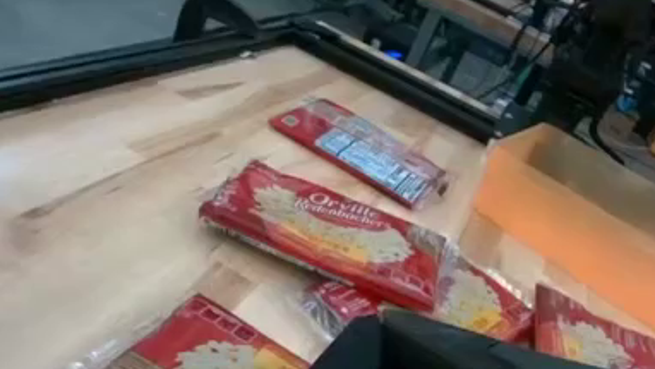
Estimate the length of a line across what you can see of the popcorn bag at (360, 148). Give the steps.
True size ≈ 17.0 cm
Opposite edges: (293, 108), (439, 195)
Apparent size = √((439 − 293)² + (195 − 108)²) = 170 px
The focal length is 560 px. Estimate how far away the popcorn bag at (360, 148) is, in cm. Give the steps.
Distance = focal length × true size ÷ apparent size = 560 × 17.0 ÷ 170 = 56.0 cm
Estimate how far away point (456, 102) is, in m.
0.771
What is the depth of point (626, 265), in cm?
49.3
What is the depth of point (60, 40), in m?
2.313
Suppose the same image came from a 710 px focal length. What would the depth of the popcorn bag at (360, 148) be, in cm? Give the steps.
Distance = focal length × true size ÷ apparent size = 710 × 17.0 ÷ 170 = 71.0 cm
